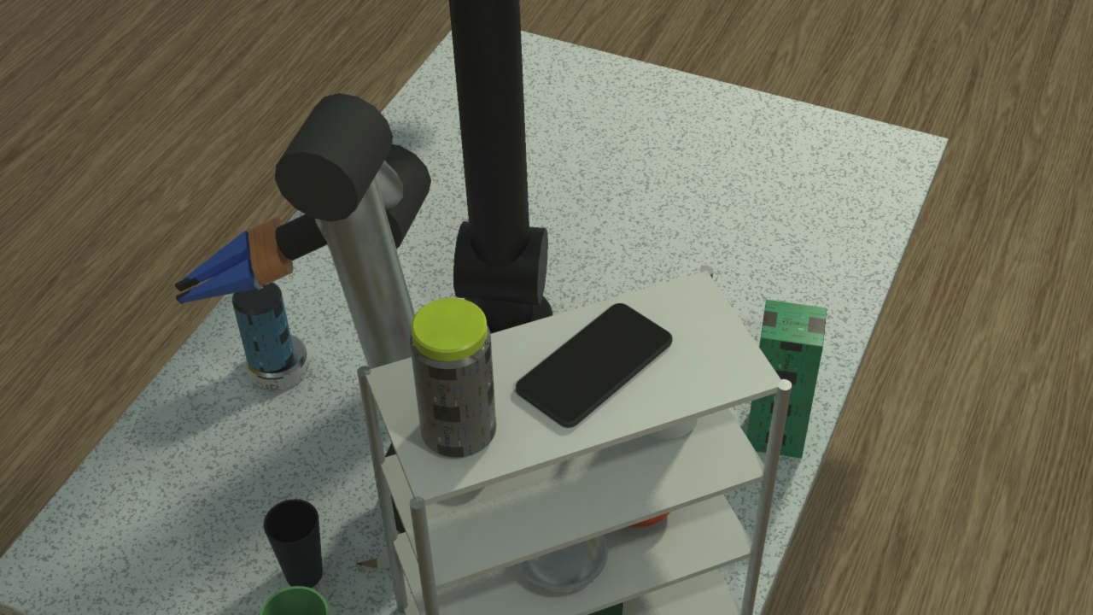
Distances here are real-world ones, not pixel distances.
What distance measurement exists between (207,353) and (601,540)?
0.732 meters

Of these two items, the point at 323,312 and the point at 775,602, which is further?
the point at 775,602

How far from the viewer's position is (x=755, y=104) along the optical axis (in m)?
2.384

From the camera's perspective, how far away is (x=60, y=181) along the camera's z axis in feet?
10.913

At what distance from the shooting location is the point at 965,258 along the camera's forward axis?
3.100 metres

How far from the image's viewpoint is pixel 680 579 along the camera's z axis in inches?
61.21

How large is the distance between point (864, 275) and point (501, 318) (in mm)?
564

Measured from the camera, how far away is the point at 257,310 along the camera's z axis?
6.043 feet

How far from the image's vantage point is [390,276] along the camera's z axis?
1.495 m

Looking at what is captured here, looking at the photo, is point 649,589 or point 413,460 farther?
point 649,589

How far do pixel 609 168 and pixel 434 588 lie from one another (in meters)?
1.053

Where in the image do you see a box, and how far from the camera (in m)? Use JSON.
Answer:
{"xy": [793, 362], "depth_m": 1.727}

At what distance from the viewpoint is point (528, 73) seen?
2456 mm

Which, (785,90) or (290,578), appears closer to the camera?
(290,578)

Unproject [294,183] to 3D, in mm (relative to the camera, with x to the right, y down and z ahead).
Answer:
(-250, -123, 1384)

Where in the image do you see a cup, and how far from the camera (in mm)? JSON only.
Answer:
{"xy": [300, 553], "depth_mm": 1659}

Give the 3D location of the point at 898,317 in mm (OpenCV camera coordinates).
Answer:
(752, 21, 2977)

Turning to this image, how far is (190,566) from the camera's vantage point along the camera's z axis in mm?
1751

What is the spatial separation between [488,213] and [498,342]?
41.4cm
